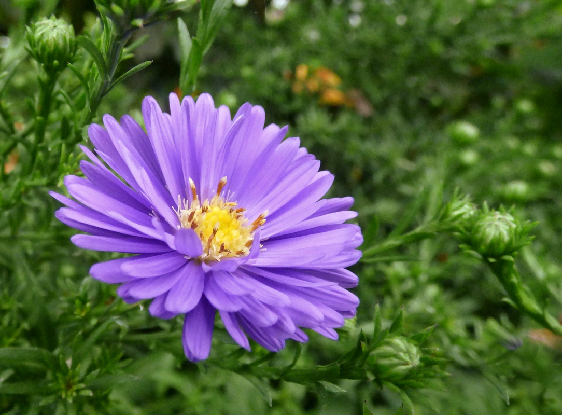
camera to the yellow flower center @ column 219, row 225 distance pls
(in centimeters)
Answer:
About 9.0cm
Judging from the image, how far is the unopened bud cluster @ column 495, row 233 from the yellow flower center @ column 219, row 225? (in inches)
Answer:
About 1.5in
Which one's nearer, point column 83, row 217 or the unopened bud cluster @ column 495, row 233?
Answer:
Point column 83, row 217
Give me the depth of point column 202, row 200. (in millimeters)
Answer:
About 91mm
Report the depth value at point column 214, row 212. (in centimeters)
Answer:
About 9.1cm
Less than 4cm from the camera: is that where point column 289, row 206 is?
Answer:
No
